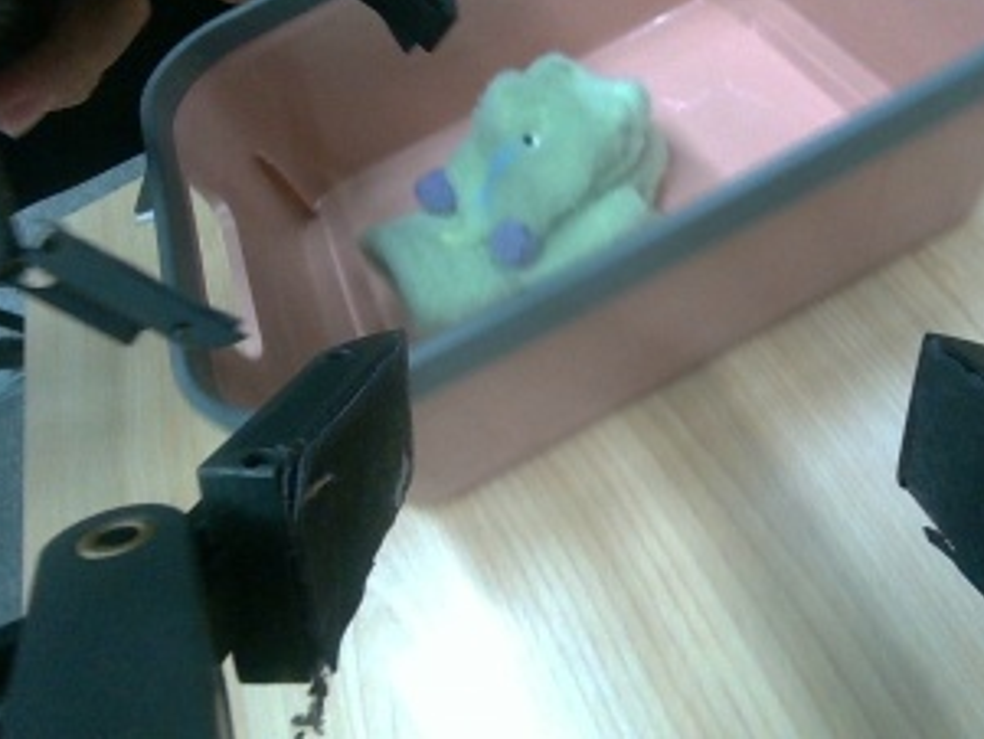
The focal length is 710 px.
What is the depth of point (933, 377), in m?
0.093
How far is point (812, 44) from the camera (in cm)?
30.3
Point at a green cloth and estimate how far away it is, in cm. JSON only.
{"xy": [544, 191], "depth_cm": 23.6}
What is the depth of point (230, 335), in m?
0.186
